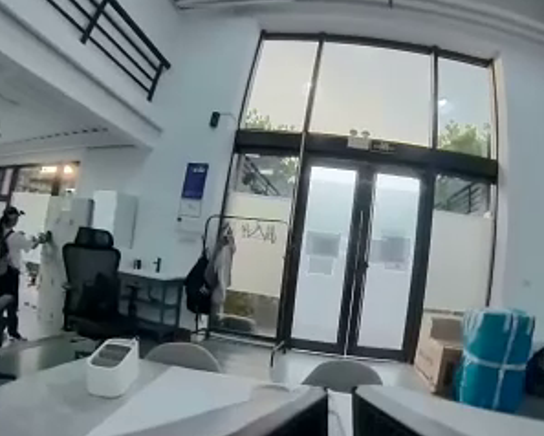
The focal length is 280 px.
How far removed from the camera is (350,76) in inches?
132.45

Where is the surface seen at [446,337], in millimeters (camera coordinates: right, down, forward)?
(1656, 1160, 2168)

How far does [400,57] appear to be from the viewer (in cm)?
325.1

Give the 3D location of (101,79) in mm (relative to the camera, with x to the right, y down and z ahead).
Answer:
(-1685, -1346, 2477)

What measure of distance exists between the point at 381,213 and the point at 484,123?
1.88 m

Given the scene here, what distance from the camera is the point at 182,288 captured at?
10.028 ft

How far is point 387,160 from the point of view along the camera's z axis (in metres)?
3.02

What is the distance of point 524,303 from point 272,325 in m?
2.93

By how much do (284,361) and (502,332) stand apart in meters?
2.05

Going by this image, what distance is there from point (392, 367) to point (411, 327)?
505 millimetres

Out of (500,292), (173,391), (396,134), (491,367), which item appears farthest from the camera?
(396,134)

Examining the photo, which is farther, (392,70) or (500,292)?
(392,70)

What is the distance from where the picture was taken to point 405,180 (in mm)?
2980

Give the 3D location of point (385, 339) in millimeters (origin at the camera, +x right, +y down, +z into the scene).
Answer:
(1252, 1382, 2745)

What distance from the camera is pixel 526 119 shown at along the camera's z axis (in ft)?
8.03

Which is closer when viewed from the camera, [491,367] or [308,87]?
[491,367]

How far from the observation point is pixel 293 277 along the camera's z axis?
122.87 inches

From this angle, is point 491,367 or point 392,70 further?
point 392,70

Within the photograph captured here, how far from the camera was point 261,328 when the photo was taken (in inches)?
121.76

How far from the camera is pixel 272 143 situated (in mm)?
3410

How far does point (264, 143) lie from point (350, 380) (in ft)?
9.89

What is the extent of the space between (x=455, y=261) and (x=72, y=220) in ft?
15.15

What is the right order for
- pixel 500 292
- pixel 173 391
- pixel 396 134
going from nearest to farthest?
pixel 173 391 < pixel 500 292 < pixel 396 134
